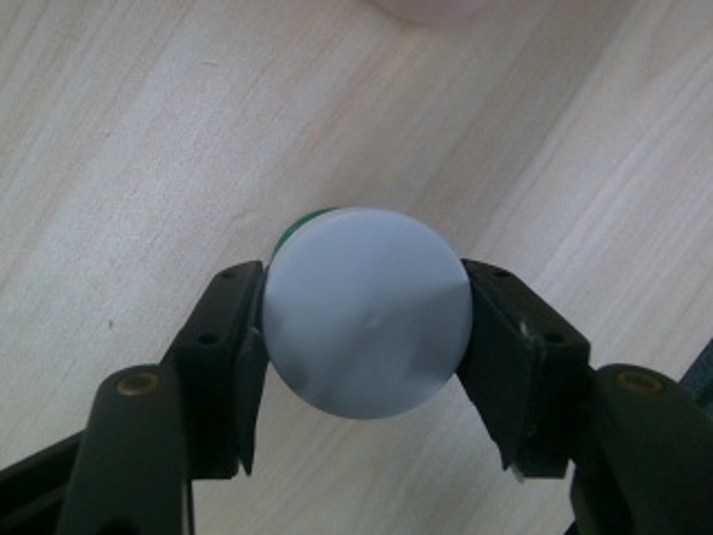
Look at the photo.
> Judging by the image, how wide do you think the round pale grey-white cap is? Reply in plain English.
Maybe 3.9 cm.
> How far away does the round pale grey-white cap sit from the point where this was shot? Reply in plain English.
Around 8.9 cm.
